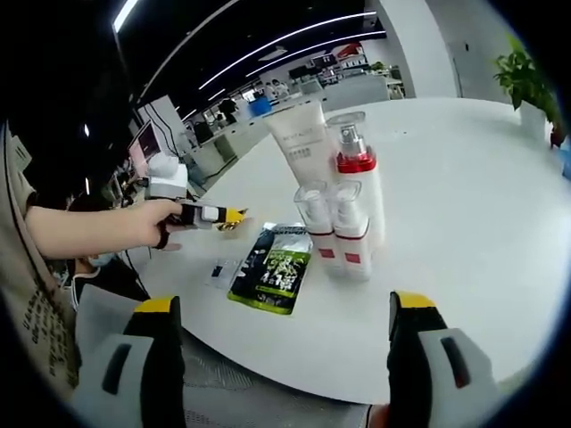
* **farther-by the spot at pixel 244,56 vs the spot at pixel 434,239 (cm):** 330.4
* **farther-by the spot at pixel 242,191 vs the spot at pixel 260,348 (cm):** 36.3
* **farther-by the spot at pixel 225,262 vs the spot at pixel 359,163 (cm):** 16.8
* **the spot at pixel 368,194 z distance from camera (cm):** 16.6
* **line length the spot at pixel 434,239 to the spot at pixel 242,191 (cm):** 48.6
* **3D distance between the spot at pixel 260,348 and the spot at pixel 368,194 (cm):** 20.5
